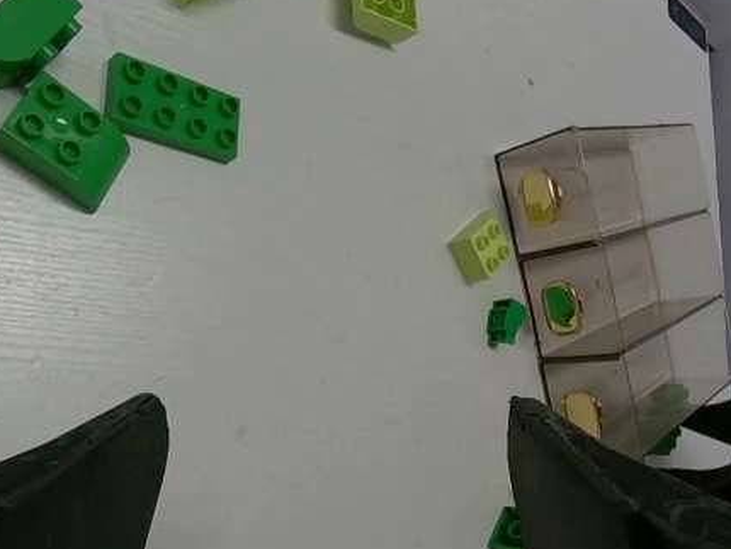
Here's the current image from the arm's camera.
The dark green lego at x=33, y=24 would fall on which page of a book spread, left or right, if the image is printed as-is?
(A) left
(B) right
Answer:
(A)
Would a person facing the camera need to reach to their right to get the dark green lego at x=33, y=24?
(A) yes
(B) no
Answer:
(A)
